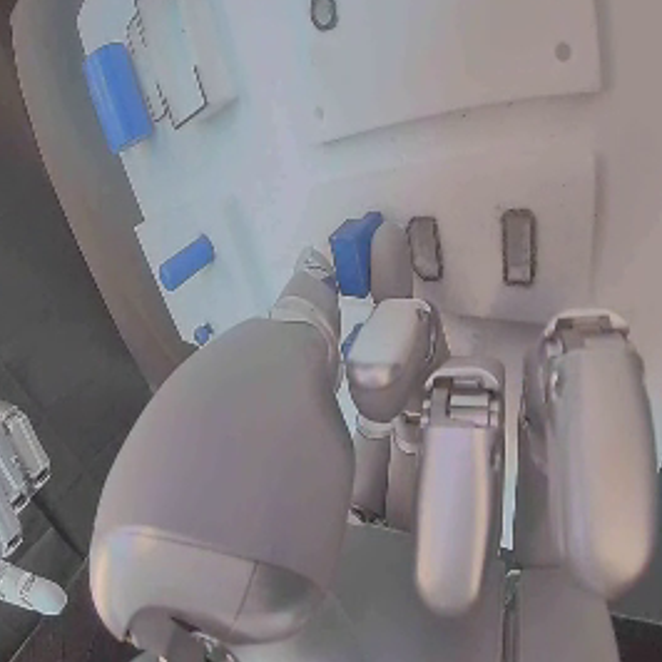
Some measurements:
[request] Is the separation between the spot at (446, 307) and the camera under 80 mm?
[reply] nope
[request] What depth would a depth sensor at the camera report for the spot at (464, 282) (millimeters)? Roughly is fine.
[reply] 129 mm
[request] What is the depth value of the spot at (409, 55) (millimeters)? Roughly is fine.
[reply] 97 mm
